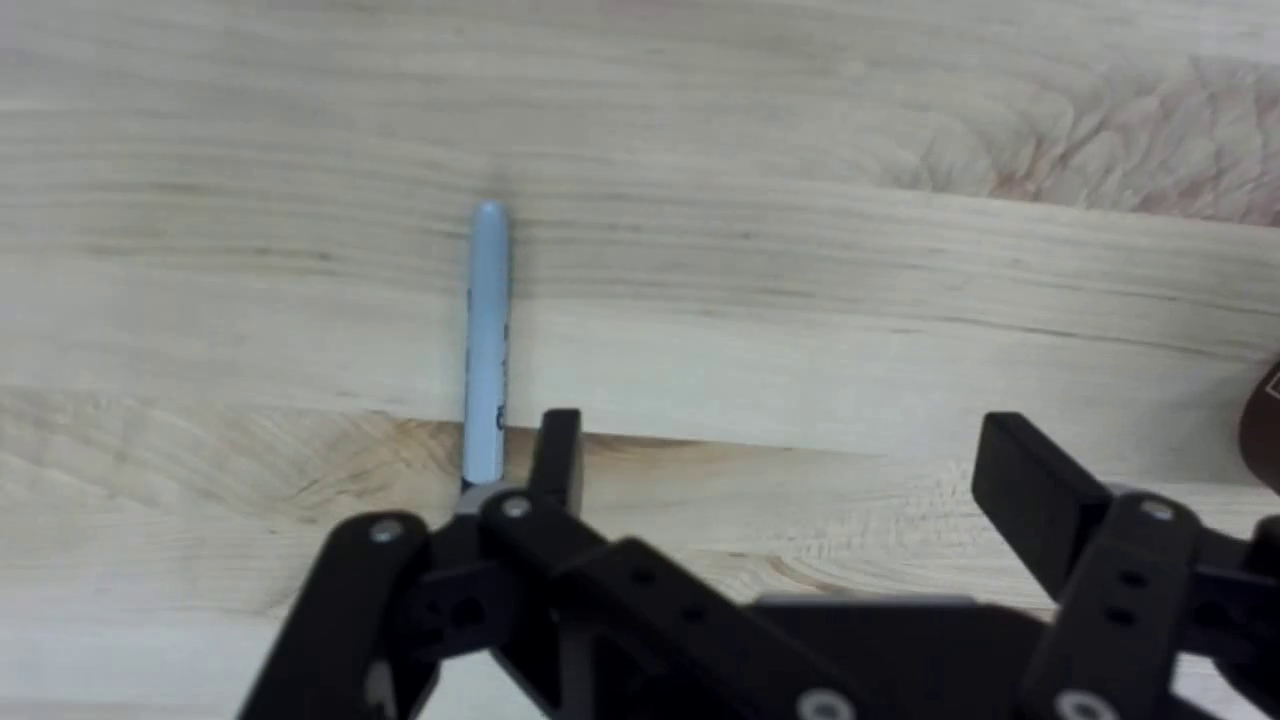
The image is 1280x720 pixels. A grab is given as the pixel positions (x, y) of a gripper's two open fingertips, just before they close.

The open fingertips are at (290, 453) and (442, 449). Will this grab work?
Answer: No

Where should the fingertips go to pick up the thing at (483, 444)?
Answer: [[404, 352], [569, 380]]

